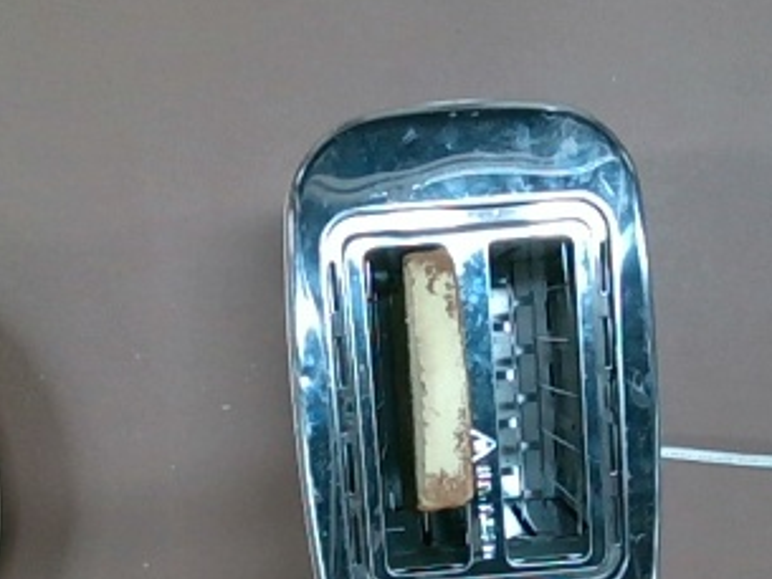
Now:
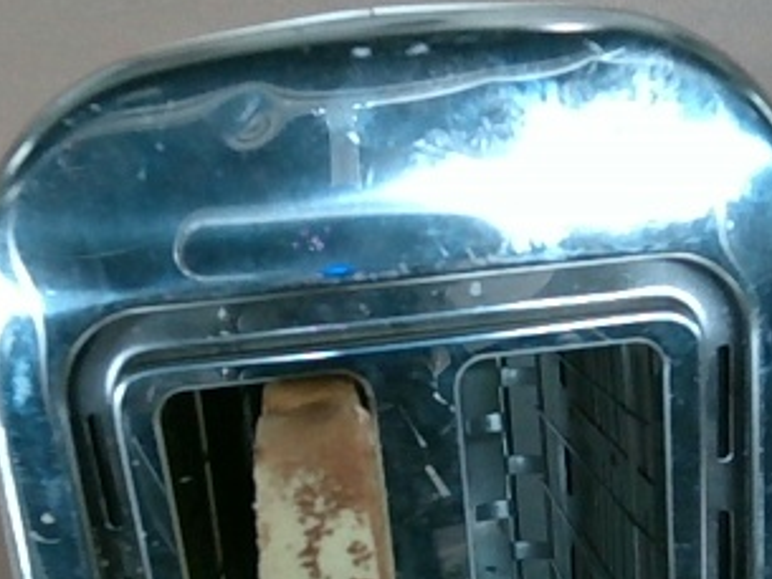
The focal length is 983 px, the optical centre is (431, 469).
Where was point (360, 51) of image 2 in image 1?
[452, 115]
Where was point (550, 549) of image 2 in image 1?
[542, 440]
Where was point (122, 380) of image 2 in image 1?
[350, 241]
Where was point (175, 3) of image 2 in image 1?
[337, 116]
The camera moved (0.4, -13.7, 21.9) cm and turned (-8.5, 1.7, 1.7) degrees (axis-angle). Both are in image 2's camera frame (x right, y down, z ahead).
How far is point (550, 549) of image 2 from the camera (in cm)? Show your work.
In image 1: (542, 440)
Lens distortion: small
With the camera's turn undone = (542, 440) rotated by (8.5, -1.7, -1.7) degrees = (511, 290)
Parallax in y = 290 - 549 = -259 px
Pixels from centre = 290 - 469 = -179 px
Depth = (focal length * move down - pixels from centre * move ahead) / parallax = (983 * (-13.7) - (-179) * 21.9) / (-259) = (-13467.1 - (-3920.1)) / (-259) = -9547 / (-259) = 36.9 cm
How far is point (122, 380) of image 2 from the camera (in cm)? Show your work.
In image 1: (350, 241)
Lens distortion: small
With the camera's turn undone = (350, 241) rotated by (8.5, -1.7, -1.7) degrees = (307, 83)
Parallax in y = 83 - 380 = -297 px
Pixels from centre = 83 - 469 = -386 px
Depth = (focal length * move down - pixels from centre * move ahead) / parallax = (983 * (-13.7) - (-386) * 21.9) / (-297) = (-13467.1 - (-8453.4)) / (-297) = -5013.7 / (-297) = 16.9 cm
